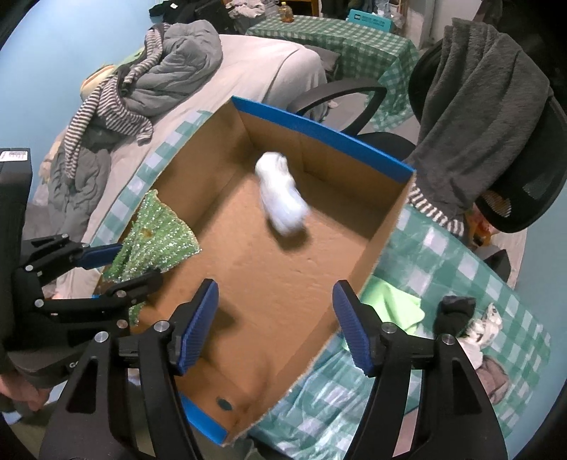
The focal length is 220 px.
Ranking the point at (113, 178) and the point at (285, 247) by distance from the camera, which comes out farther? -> The point at (113, 178)
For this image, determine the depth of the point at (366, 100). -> Approx. 117.5 cm
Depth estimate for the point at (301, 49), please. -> Approx. 82.0 cm
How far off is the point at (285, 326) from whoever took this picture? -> Approx. 24.8 cm
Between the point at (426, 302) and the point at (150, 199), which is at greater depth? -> The point at (426, 302)
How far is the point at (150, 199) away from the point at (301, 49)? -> Approx. 112.7 cm
